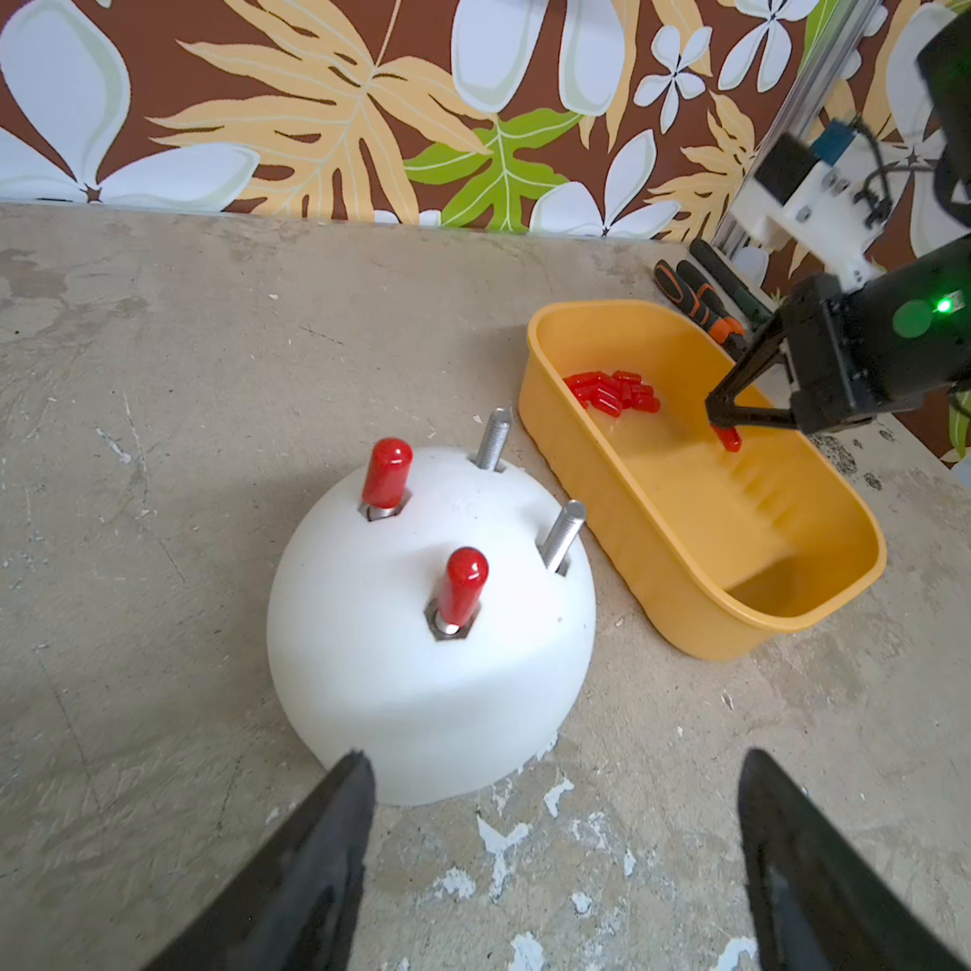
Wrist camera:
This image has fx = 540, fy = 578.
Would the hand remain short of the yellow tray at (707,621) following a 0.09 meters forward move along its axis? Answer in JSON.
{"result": true}
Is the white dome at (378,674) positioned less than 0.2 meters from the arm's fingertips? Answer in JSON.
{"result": true}
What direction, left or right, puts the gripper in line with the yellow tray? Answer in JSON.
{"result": "right"}
